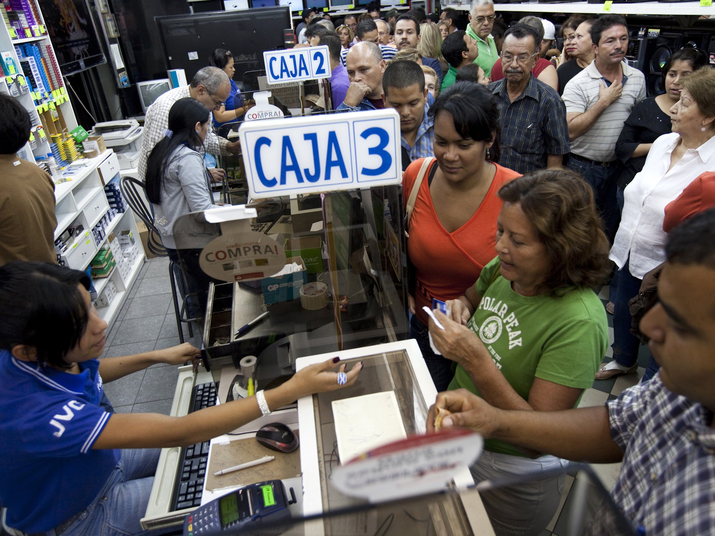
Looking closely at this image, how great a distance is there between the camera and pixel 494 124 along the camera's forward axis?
1.68m

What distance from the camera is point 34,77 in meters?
3.69

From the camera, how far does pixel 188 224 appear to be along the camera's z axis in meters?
1.51

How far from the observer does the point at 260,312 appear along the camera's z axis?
5.37 feet

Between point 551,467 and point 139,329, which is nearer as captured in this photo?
point 551,467

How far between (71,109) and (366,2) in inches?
313

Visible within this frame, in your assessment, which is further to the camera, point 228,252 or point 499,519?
point 228,252

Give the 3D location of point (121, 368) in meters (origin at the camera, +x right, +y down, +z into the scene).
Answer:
(-0.87, 0.37, 1.66)

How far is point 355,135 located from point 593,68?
2.76 m

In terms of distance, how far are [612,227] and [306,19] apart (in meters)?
7.49

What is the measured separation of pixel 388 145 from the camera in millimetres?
1156

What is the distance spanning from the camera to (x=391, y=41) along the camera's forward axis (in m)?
7.56

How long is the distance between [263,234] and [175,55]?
6594 millimetres

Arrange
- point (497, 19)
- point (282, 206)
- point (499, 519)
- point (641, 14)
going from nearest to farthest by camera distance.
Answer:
point (499, 519) < point (282, 206) < point (641, 14) < point (497, 19)

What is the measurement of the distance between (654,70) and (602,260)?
11.5 ft

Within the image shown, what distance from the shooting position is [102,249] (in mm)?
3795

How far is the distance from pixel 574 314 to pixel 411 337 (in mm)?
776

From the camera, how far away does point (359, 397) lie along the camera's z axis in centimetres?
111

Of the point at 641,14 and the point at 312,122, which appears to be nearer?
the point at 312,122

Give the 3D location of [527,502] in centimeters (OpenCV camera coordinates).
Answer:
(35, 48, 95)

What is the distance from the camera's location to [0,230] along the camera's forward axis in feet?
7.57

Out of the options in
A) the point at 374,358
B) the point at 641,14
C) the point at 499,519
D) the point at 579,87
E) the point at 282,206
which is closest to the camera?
the point at 499,519

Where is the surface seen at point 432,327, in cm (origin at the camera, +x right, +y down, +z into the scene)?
(20, 16, 126)
